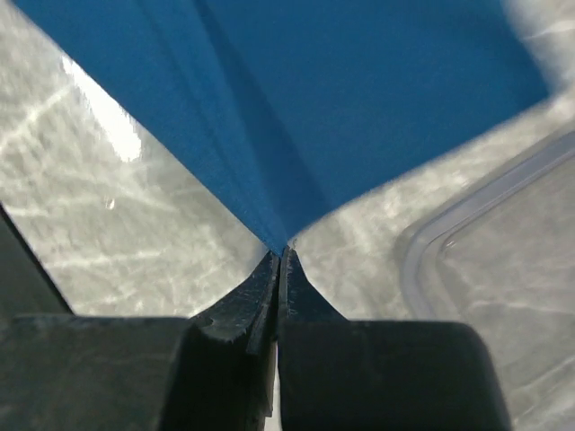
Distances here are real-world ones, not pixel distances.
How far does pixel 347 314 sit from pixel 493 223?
0.538ft

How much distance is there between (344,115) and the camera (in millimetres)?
297

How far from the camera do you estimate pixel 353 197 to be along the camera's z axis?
0.311m

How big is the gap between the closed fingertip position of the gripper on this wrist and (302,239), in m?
0.163

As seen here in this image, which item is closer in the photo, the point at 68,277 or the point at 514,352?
the point at 68,277

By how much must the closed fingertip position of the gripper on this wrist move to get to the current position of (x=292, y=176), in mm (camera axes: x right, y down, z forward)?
(3, -50, 152)

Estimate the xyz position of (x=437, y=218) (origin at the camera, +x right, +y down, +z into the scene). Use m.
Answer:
(0.132, 0.005, 0.325)

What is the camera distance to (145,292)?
0.300m

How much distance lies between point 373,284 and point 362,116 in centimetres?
15.1

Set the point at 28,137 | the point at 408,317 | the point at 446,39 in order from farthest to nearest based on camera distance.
1. the point at 408,317
2. the point at 446,39
3. the point at 28,137

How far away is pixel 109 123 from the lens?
280 millimetres

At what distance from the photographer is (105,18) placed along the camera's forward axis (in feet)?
0.869

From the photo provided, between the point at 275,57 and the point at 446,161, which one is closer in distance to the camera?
the point at 275,57

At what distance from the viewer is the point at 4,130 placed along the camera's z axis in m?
0.272

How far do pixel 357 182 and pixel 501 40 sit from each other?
0.590 ft

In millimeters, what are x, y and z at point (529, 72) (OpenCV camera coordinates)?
(213, -129, 317)

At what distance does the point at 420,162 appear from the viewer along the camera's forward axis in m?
0.314

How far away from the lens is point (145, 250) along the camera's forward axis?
29.6 centimetres

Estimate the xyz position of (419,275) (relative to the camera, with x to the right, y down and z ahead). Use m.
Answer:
(0.116, 0.058, 0.330)

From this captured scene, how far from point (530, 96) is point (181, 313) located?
37.1 cm

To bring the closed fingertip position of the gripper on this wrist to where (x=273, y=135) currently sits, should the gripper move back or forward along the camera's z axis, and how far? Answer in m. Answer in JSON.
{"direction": "forward", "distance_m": 0.144}

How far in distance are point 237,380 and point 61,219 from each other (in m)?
0.294

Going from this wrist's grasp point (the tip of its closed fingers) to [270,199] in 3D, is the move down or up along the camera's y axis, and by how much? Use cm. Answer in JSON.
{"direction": "up", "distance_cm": 3.0}

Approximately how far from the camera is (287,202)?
0.304 meters

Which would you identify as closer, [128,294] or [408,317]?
[128,294]

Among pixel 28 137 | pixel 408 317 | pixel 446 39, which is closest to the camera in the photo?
pixel 28 137

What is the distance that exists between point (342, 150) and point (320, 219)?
0.063 meters
